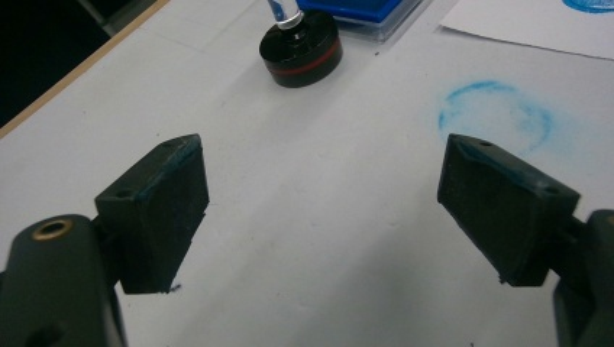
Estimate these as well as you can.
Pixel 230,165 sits 187mm from the camera.
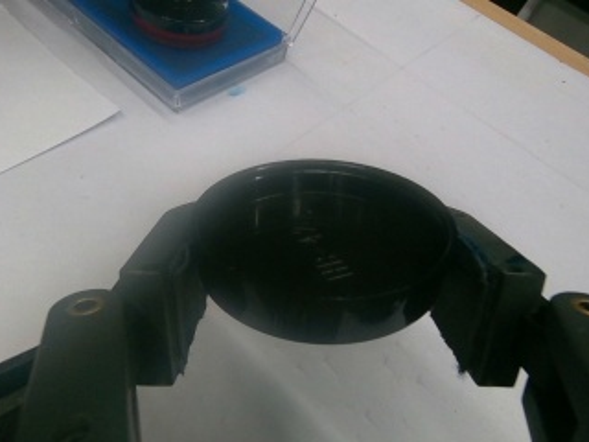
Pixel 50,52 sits 204mm from the camera.
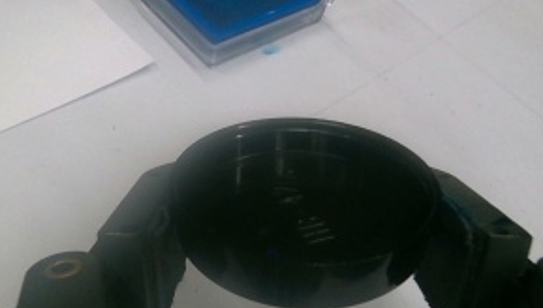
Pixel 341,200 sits 88mm from the camera.
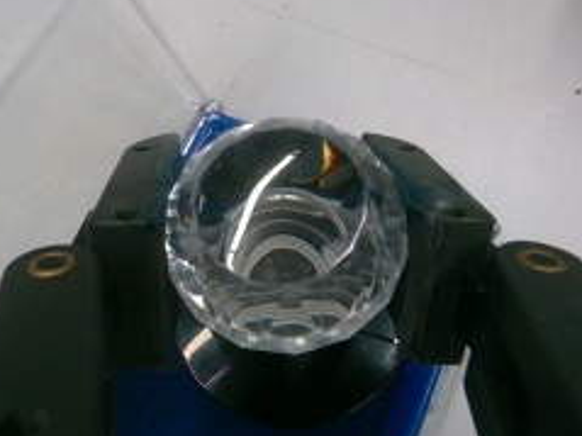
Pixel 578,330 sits 67mm from the camera.
